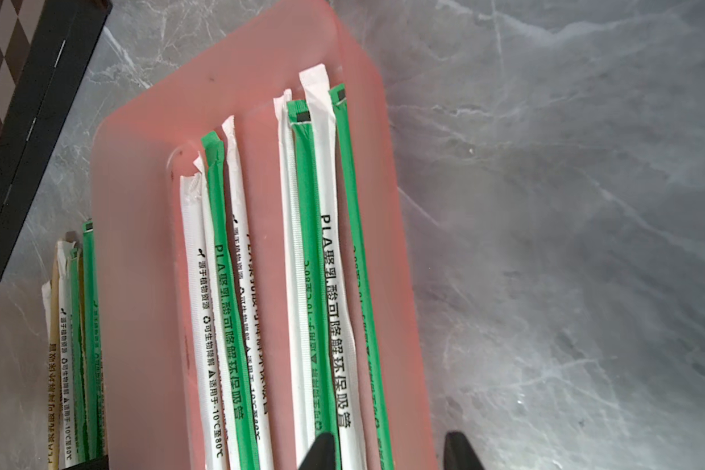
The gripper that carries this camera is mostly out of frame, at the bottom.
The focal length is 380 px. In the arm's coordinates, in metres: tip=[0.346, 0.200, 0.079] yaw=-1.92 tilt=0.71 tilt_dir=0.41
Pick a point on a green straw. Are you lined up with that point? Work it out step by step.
Green straw: at (376, 382)
Going straight down, the gripper lands at: (476, 379)
Gap right in the picture ~ -0.034 m
Gap up in the picture ~ -0.002 m
Picture right, in the arm's axes = (cos(yaw), sin(yaw)) = (cos(-1.92), sin(-1.92)) = (-0.342, -0.940)
Picture up, in the arm's axes = (-sin(yaw), cos(yaw)) = (0.940, -0.342)
Move = gap right * picture right + gap up * picture up = -0.034 * (-0.342, -0.940) + (-0.002) * (0.940, -0.342) = (0.010, 0.033) m
Goal = tip + move = (0.346, 0.200) + (0.010, 0.033) = (0.356, 0.233) m
Length of the move = sqrt(0.010**2 + 0.033**2) = 0.034 m
Lined up (within 0.02 m)? 0.034 >= 0.02, so no
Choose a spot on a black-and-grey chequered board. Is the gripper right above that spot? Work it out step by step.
Black-and-grey chequered board: at (5, 3)
Going straight down, the gripper lands at: (476, 379)
Gap right in the picture ~ -0.374 m
Gap up in the picture ~ 0.228 m
Picture right, in the arm's axes = (cos(yaw), sin(yaw)) = (cos(-1.92), sin(-1.92)) = (-0.342, -0.940)
Picture up, in the arm's axes = (-sin(yaw), cos(yaw)) = (0.940, -0.342)
Move = gap right * picture right + gap up * picture up = -0.374 * (-0.342, -0.940) + 0.228 * (0.940, -0.342) = (0.342, 0.274) m
Goal = tip + move = (0.346, 0.200) + (0.342, 0.274) = (0.688, 0.474) m
Length of the move = sqrt(0.342**2 + 0.274**2) = 0.438 m
Lined up (within 0.02 m)? 0.438 >= 0.02, so no
